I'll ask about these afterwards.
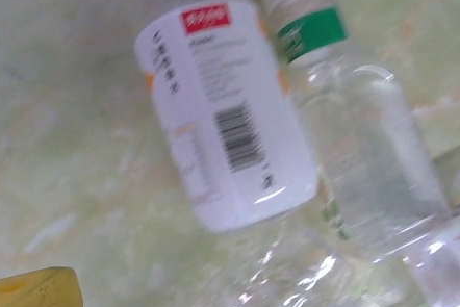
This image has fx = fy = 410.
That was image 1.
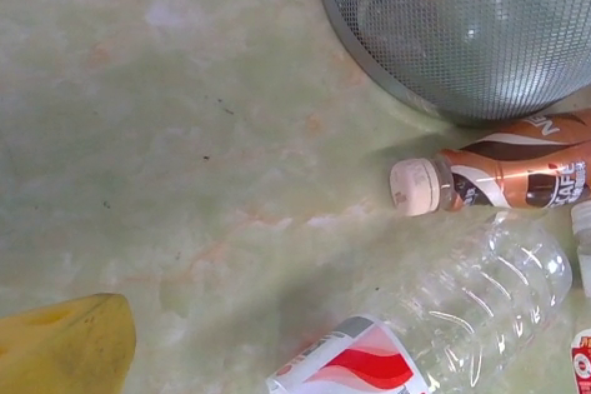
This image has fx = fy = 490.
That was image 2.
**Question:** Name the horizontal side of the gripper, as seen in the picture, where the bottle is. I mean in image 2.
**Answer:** right

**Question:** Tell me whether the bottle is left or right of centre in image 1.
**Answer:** right

